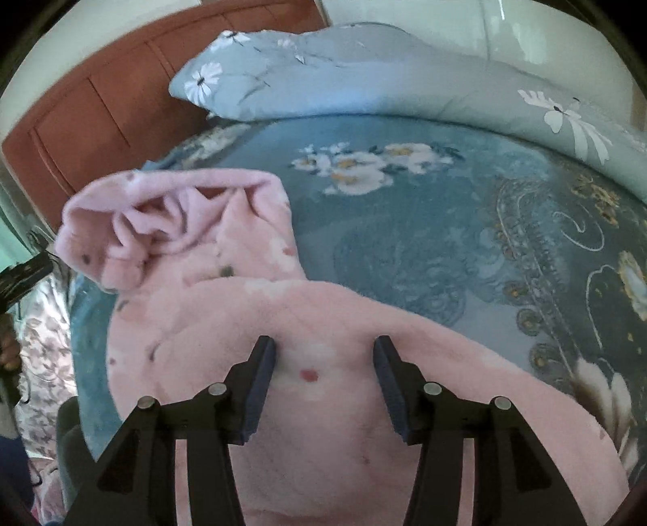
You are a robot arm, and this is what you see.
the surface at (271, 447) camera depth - 97 millimetres.
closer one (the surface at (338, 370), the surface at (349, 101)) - The surface at (338, 370).
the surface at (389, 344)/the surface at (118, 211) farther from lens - The surface at (118, 211).
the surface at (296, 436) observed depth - 101 millimetres.
